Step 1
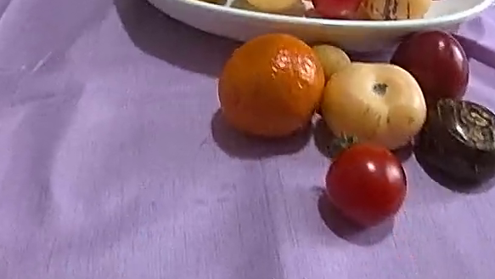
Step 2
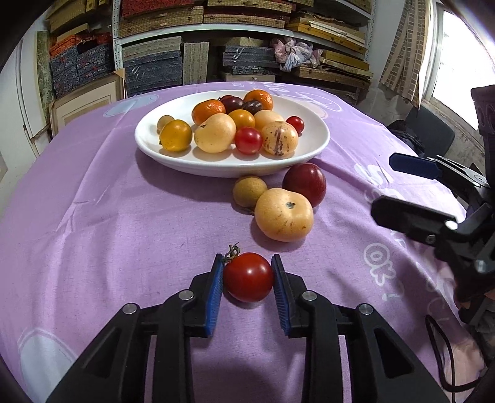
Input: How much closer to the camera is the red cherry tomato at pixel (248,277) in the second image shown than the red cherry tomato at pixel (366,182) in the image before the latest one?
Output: 8.7 centimeters
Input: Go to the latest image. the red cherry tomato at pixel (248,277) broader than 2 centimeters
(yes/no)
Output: Yes
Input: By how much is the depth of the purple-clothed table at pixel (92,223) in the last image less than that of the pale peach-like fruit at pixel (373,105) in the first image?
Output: 7.1 centimeters
